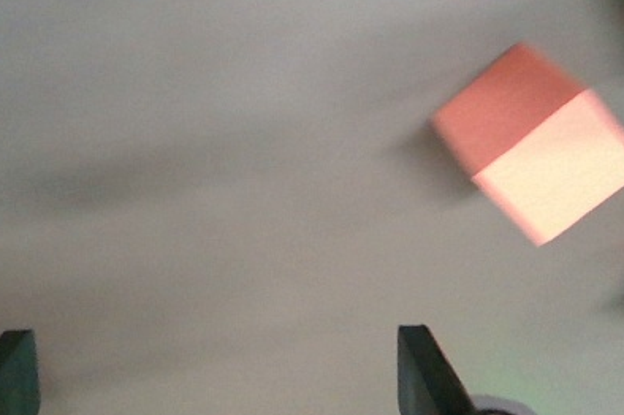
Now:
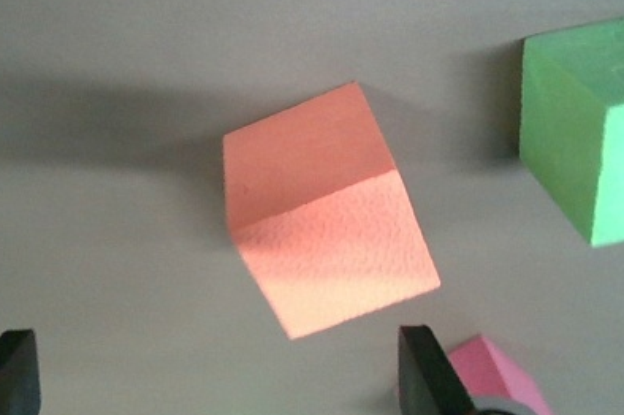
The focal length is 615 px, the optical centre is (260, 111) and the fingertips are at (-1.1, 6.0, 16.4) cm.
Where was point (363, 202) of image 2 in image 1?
[567, 123]
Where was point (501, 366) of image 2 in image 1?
out of view
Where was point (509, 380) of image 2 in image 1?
out of view
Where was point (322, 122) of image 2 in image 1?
[509, 78]
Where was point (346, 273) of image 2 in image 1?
[570, 179]
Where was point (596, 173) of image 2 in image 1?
out of view
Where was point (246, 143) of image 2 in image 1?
[457, 112]
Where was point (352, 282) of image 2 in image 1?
[578, 185]
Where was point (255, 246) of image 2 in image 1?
[495, 181]
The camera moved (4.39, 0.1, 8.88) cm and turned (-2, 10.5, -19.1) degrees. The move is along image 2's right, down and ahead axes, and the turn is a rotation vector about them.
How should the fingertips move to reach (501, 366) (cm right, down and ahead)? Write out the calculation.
Match in image 1: out of view, so can't triangulate
Depth by eye ~ 31.9 cm
Right of the camera ~ 12.6 cm
Down from the camera ~ 13.4 cm
Offset = (right, down, depth) - fingertips = (12.6, 13.4, 31.9) - (-1.1, 6.0, 16.4) = (13.7, 7.4, 15.5) cm
Would closing now pinch that exact spot? no
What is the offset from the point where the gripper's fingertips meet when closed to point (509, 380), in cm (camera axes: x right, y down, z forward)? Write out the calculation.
Match in image 1: out of view, so can't triangulate
Depth by eye ~ 31.5 cm
Right of the camera ~ 12.9 cm
Down from the camera ~ 13.9 cm
Offset = (right, down, depth) - fingertips = (12.9, 13.9, 31.5) - (-1.1, 6.0, 16.4) = (14.0, 7.9, 15.1) cm
Would closing now pinch that exact spot? no
